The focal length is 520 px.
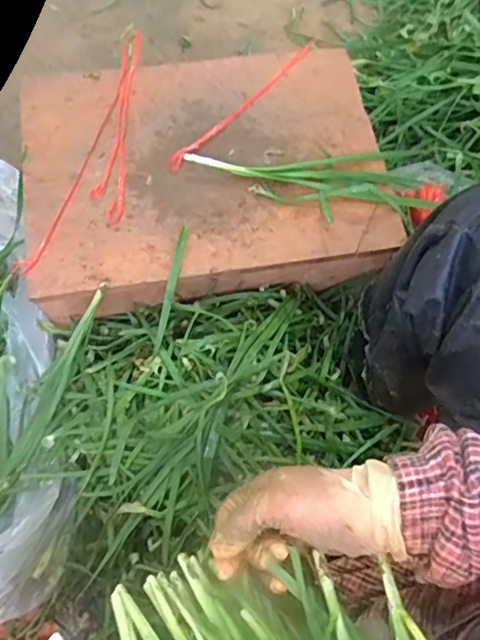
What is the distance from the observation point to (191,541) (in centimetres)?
56.8

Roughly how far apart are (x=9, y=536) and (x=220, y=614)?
310 millimetres

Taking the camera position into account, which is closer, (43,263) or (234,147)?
(43,263)

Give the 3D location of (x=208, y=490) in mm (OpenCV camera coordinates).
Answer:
(-34, 181, 555)

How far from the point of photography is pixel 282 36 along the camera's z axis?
1.12 meters

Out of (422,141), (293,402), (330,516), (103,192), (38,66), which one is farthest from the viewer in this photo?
(38,66)

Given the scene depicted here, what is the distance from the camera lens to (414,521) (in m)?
0.33

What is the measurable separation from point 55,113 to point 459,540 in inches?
26.21

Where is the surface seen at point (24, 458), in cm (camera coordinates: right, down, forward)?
(-25.9, 16.6, 62.9)

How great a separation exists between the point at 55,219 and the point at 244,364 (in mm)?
287

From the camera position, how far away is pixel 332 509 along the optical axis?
13.20 inches

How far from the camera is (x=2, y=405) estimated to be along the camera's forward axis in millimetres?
687

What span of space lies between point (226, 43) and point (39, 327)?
2.492ft

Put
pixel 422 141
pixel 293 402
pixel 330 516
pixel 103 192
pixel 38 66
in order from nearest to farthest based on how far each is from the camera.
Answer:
1. pixel 330 516
2. pixel 293 402
3. pixel 103 192
4. pixel 422 141
5. pixel 38 66

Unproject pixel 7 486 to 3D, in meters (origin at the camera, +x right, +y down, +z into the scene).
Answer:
(-0.276, 0.198, 0.622)

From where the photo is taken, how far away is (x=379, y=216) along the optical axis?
639 millimetres

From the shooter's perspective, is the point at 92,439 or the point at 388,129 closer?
the point at 92,439

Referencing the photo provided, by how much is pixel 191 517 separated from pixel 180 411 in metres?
0.11

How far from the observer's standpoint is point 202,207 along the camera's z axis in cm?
64.1

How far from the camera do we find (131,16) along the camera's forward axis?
114.4cm

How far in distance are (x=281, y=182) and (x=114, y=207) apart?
20.7 centimetres

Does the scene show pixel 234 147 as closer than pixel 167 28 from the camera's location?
Yes

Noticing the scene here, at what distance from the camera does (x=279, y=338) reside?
63.5 cm
